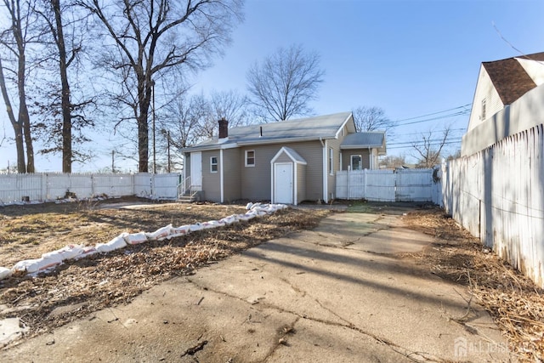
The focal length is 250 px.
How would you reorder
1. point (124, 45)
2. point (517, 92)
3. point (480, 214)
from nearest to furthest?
point (480, 214) < point (517, 92) < point (124, 45)

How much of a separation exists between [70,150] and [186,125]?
13.5 m

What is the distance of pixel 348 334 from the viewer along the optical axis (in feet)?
7.02

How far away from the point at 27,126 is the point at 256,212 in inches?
693

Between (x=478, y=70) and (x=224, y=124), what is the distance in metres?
16.6

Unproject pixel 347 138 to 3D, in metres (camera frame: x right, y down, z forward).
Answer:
(4.93, -2.79, 16.66)

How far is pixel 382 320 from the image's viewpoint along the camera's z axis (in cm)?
234

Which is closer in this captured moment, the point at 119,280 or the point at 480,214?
the point at 119,280

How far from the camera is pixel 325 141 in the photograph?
1308 cm

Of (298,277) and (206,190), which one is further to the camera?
(206,190)

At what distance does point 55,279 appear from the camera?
11.0 ft

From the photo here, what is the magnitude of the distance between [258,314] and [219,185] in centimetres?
1224

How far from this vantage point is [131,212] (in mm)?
10086

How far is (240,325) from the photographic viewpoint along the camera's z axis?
2.29 m

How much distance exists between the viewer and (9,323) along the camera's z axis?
7.78 ft

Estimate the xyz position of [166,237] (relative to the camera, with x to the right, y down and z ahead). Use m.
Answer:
(-2.13, 1.13, 5.12)

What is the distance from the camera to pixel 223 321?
236 cm

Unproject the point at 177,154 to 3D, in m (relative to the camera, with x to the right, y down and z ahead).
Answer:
(-11.20, -3.22, 30.05)

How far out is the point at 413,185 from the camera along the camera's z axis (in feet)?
44.5

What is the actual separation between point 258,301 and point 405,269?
230 centimetres

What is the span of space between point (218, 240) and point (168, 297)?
2.38 meters

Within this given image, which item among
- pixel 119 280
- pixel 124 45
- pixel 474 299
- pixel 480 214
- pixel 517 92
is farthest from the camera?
pixel 124 45

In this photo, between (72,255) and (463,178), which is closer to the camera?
(72,255)
